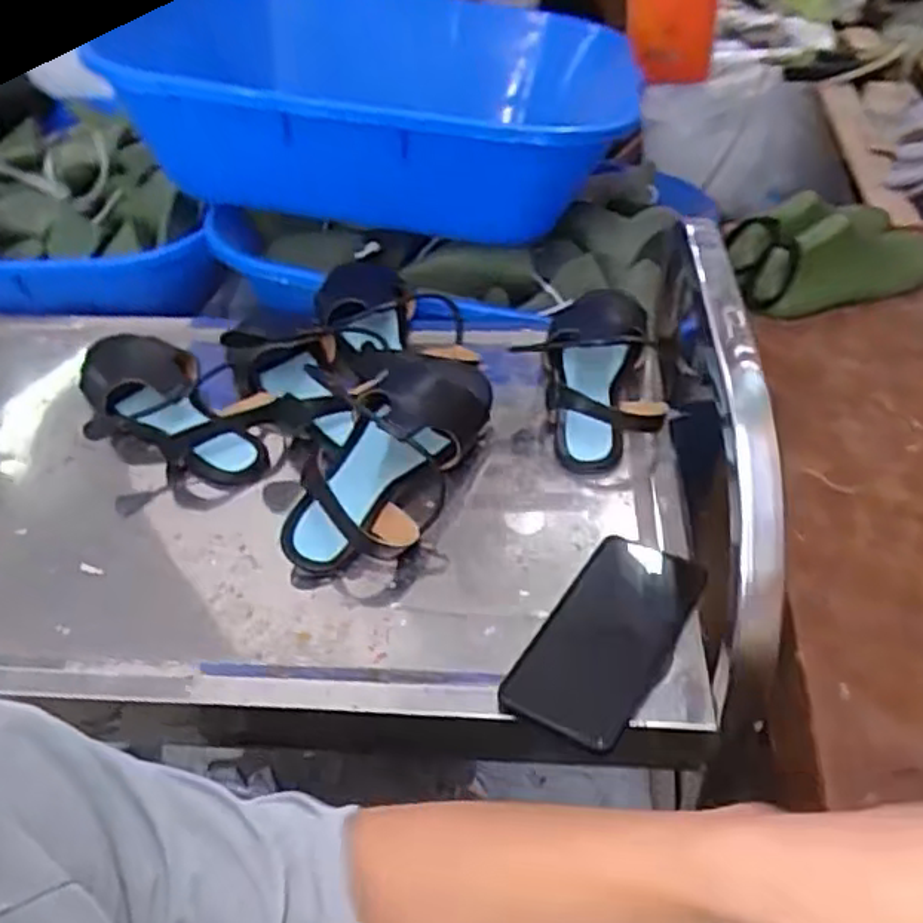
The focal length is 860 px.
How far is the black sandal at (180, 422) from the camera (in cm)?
76.5
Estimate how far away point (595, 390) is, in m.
0.73
